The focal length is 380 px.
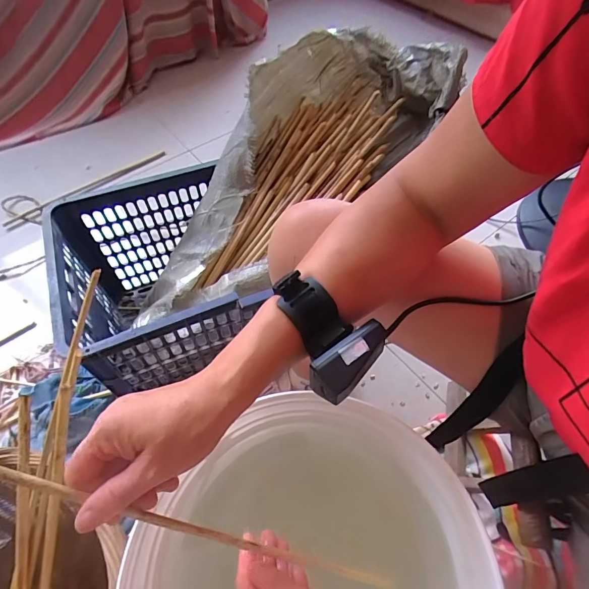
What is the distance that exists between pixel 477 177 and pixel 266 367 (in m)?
0.201

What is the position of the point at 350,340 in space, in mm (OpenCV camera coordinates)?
(43, 35, 292)

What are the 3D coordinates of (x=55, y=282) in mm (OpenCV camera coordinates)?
(-353, -17, 567)

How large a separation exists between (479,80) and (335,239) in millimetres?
141

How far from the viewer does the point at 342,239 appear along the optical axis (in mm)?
309

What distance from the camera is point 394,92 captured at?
659 mm

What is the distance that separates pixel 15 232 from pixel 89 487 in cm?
101.6

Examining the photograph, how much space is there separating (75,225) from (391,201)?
629 mm

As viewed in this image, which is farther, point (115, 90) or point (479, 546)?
point (115, 90)

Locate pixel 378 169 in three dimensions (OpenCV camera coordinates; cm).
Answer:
(14.5, -21.6, 66.2)

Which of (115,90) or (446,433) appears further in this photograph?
(115,90)

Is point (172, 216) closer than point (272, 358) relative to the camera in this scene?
No

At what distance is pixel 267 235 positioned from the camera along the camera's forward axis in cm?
67.4

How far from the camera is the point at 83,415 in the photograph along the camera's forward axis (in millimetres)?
695

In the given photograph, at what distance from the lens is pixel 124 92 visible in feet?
4.408

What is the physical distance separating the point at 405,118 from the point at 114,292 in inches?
27.33

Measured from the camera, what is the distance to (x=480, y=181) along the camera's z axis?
0.892 feet

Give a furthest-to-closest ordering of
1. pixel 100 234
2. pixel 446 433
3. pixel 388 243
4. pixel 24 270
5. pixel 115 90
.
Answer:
pixel 115 90 → pixel 24 270 → pixel 100 234 → pixel 446 433 → pixel 388 243

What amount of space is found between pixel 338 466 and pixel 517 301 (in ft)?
1.158

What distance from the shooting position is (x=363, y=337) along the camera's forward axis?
295 mm

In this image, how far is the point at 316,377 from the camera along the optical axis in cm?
27.9

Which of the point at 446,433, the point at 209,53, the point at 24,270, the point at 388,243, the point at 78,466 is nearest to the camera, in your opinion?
the point at 78,466

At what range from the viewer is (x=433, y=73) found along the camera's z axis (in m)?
0.597
